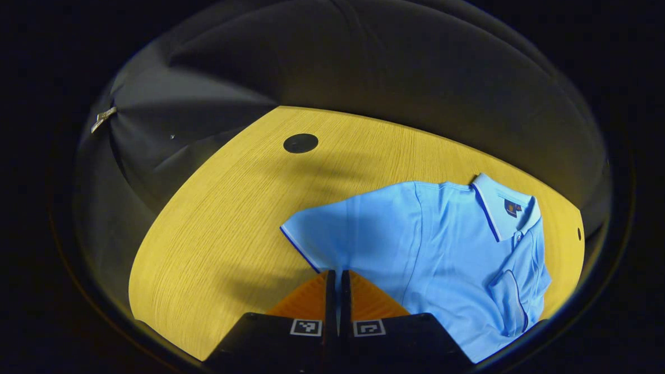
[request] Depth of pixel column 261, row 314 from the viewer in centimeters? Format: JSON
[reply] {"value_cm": 6.2}
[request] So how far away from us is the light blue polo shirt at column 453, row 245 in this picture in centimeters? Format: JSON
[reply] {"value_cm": 14.9}
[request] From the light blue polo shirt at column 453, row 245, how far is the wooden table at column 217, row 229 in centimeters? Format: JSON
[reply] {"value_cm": 25.4}
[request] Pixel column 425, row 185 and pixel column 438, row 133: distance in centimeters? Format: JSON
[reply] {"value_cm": 15.2}
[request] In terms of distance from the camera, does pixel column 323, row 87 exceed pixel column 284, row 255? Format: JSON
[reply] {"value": true}
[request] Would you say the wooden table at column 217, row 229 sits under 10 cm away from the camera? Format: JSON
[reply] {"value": false}
